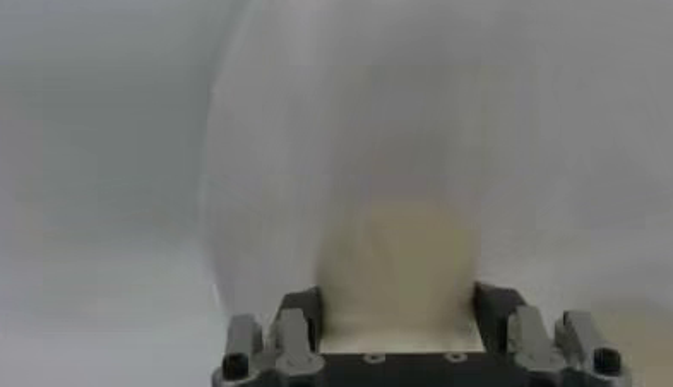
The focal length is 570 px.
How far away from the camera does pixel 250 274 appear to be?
0.247 meters

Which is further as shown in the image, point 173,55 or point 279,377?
point 173,55

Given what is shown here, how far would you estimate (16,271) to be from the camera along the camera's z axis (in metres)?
0.259

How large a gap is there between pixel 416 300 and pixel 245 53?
0.395ft

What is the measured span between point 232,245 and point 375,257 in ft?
0.203

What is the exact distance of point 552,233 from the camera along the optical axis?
9.67 inches

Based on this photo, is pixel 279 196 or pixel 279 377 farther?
pixel 279 196

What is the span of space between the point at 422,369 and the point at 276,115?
0.401 feet

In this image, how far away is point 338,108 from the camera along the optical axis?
23.8cm

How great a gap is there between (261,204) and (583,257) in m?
0.144

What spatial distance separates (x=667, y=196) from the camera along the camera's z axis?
24.2 cm

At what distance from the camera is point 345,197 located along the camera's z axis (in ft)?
0.804

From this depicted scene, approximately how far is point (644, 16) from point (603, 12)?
0.060 feet

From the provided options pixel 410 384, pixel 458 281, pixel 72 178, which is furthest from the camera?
pixel 72 178

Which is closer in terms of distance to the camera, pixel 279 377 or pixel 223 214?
pixel 279 377

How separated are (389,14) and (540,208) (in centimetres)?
10.6

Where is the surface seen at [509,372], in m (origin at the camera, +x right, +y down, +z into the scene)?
(0.048, 0.050, 0.156)

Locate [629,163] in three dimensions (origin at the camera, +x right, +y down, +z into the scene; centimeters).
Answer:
(13.0, -1.3, 24.0)

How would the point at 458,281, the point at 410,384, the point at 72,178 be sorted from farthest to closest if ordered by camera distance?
the point at 72,178 → the point at 458,281 → the point at 410,384

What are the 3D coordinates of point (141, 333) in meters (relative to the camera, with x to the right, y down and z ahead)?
(-0.087, 0.062, 0.260)

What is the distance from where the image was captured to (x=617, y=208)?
0.798 feet

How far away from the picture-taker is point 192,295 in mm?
257

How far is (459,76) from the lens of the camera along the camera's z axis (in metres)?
0.236
